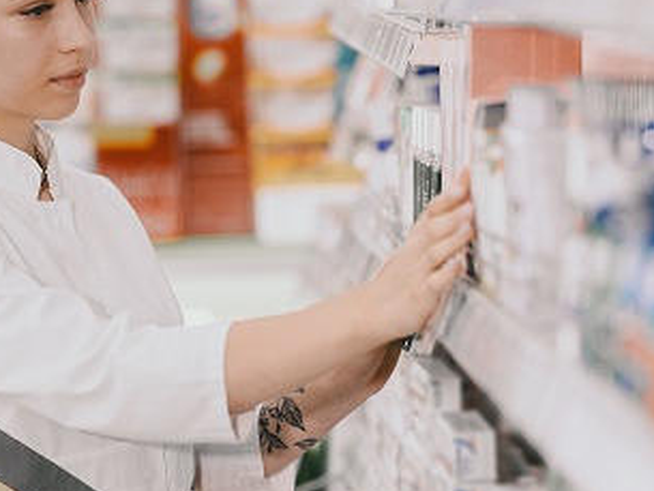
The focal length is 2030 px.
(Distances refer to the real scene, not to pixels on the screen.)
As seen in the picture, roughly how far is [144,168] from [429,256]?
10.6 ft

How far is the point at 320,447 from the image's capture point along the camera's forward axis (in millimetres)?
3831

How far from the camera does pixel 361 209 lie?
3.20m

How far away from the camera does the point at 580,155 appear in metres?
1.53

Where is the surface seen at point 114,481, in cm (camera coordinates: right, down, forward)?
(-24, 27, 235)

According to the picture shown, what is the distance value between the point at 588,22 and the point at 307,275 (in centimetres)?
228

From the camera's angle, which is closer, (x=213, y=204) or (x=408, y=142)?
(x=408, y=142)

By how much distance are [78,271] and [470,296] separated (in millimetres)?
691

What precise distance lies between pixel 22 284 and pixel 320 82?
294cm

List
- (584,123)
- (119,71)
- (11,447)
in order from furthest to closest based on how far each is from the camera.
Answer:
(119,71) → (11,447) → (584,123)

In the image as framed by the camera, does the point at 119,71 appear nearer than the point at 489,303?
No

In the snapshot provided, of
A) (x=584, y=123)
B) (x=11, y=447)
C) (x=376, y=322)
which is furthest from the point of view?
(x=11, y=447)

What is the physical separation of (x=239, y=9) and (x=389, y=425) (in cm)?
248

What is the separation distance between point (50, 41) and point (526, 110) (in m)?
0.83

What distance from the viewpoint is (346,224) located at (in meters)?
3.33

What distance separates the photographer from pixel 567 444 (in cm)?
137

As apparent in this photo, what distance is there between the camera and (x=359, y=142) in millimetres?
4330

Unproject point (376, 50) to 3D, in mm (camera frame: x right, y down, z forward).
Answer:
(59, -234, 2444)

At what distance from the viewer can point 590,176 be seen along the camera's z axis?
4.88 ft

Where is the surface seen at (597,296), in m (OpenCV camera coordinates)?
(0.19, 0.04, 1.46)

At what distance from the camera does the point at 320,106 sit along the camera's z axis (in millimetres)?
5041

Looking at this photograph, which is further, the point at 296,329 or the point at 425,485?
the point at 425,485

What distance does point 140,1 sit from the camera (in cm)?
509
